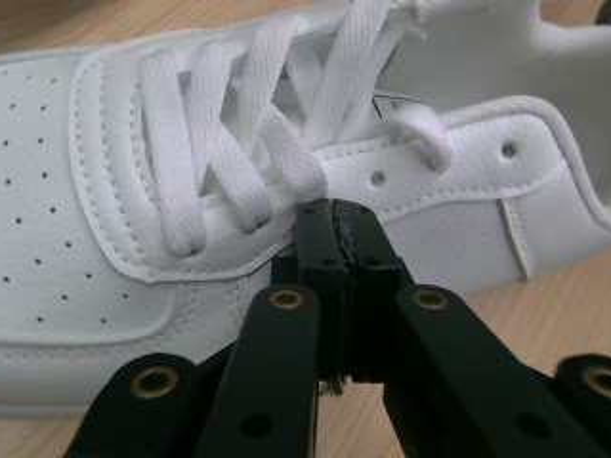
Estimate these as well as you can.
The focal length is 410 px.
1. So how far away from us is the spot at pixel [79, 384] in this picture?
103 millimeters.
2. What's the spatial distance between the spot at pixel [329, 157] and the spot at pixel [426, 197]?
30 millimeters.
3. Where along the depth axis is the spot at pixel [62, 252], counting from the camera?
99 millimeters.
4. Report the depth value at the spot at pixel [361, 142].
114 millimeters.
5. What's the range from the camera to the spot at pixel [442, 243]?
126 millimeters.
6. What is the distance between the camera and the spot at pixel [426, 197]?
118 millimeters.
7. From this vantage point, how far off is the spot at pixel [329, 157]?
112 millimeters.
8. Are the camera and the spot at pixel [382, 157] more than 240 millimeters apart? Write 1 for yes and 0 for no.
0
